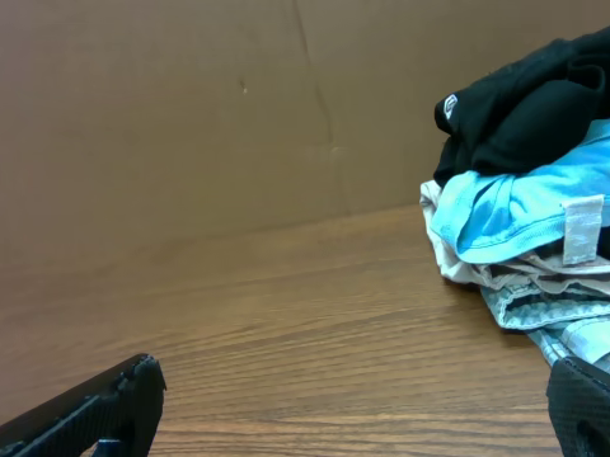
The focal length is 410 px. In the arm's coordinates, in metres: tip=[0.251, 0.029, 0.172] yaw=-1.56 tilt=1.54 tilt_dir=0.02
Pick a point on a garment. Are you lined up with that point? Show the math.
Garment: pixel (517, 118)
Where the gripper would land if lowered vertically: below the picture
Error right in the picture ~ 0.118 m
Error up in the picture ~ 0.240 m
Picture right, in the arm's axes = (cos(yaw), sin(yaw)) = (cos(-1.56), sin(-1.56)) = (0.011, -1.000)
Picture up, in the arm's axes = (-sin(yaw), cos(yaw)) = (1.000, 0.011)
Move = error right * picture right + error up * picture up = 0.118 * (0.011, -1.000) + 0.240 * (1.000, 0.011) = (0.241, -0.115) m
Goal = tip + move = (0.251, 0.029) + (0.241, -0.115) = (0.492, -0.086) m
Length of the move = sqrt(0.241**2 + (-0.115)**2) = 0.267 m
Lined up (within 0.02 m)? 0.267 >= 0.02, so no
